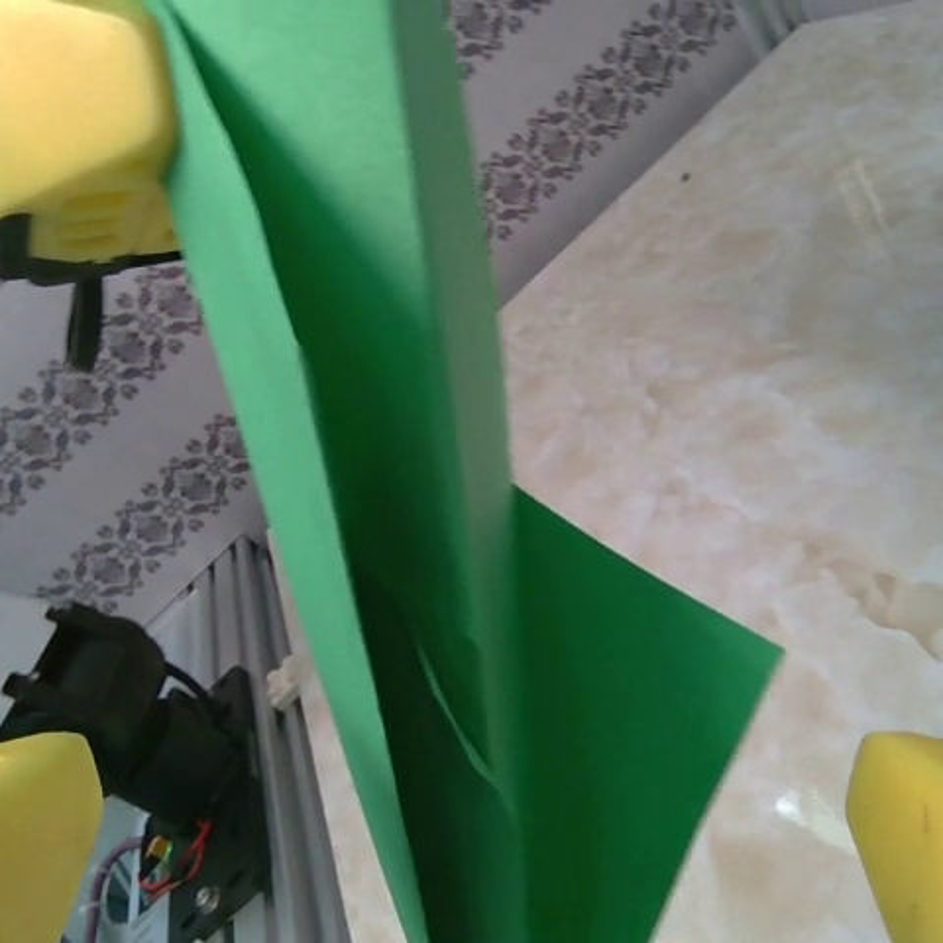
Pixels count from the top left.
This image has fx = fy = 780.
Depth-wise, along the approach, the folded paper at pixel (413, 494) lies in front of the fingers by 0.8 cm.
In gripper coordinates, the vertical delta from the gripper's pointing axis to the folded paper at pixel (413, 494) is 3.3 cm up.
